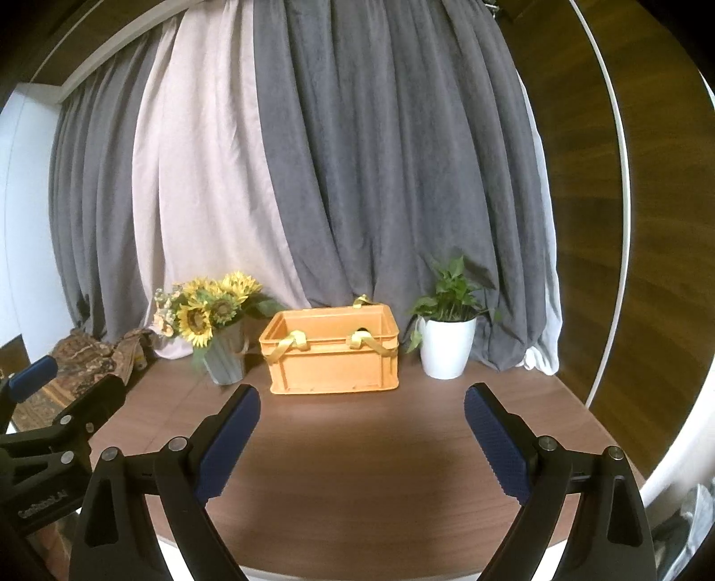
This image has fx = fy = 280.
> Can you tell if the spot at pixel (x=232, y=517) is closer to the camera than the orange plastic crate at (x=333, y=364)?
yep
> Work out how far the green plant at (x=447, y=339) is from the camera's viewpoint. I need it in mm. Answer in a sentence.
The image puts the green plant at (x=447, y=339) at a depth of 573 millimeters.
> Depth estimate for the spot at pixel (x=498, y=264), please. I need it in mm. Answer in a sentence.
The estimated depth of the spot at pixel (x=498, y=264) from the camera is 606 millimeters.
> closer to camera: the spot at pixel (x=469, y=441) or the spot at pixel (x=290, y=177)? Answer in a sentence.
Weighing the spot at pixel (x=469, y=441) against the spot at pixel (x=290, y=177) for camera distance, the nearer is the spot at pixel (x=469, y=441).
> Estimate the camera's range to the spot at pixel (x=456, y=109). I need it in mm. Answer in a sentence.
In this image, the depth of the spot at pixel (x=456, y=109) is roughly 487 millimeters.
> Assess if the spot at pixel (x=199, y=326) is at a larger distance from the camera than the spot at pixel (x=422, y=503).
yep
